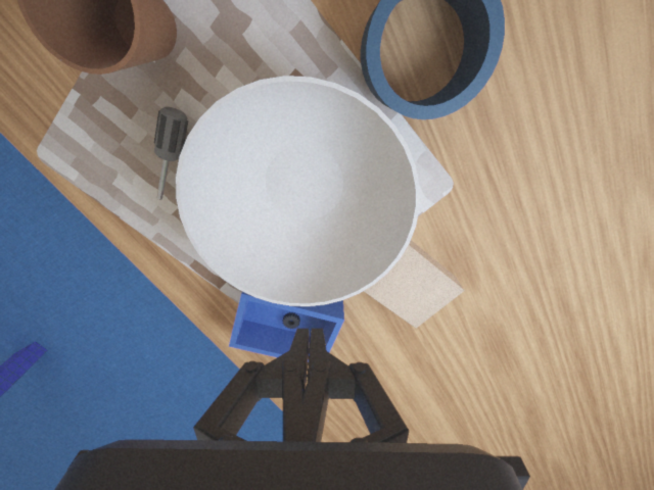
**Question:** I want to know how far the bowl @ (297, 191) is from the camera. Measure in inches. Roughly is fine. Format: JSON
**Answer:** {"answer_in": 13}

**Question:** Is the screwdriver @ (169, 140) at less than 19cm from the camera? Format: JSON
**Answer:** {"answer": false}

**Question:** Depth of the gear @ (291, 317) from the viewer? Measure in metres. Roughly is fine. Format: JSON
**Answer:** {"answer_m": 0.39}

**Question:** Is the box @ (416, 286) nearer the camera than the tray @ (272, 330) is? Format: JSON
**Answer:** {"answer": true}

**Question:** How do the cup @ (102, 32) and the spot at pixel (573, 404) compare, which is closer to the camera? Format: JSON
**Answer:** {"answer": "cup @ (102, 32)"}

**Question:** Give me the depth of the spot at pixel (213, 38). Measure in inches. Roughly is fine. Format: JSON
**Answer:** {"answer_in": 10}

